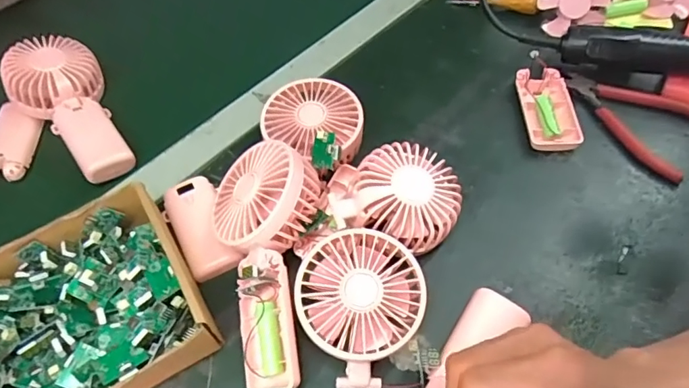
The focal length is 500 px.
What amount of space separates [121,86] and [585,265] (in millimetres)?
818

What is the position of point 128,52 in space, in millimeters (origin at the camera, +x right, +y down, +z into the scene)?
(-379, -248, 874)

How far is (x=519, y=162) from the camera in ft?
1.454

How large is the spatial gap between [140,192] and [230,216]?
75 mm

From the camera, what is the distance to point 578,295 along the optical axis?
0.380 meters

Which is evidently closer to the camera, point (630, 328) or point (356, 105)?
point (630, 328)

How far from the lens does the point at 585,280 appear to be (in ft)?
1.265

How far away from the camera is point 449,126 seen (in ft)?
1.547

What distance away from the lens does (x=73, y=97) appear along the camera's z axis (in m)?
0.485

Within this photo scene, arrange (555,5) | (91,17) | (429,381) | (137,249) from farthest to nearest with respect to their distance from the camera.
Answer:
(91,17)
(555,5)
(137,249)
(429,381)

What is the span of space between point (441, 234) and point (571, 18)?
11.84 inches

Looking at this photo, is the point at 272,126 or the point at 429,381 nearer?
the point at 429,381

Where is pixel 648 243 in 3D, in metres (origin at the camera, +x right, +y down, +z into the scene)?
(0.243, 0.039, 0.398)

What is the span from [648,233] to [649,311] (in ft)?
0.224

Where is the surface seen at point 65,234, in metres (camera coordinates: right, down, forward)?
(-0.218, 0.032, 0.388)

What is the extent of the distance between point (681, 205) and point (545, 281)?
5.53 inches

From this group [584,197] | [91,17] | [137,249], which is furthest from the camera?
[91,17]

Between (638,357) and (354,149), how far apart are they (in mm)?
251

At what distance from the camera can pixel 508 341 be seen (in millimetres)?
281

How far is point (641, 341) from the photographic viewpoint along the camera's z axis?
0.356 meters

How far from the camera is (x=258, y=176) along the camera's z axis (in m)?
0.375

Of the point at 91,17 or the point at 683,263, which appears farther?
the point at 91,17

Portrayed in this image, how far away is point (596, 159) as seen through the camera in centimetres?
43.8
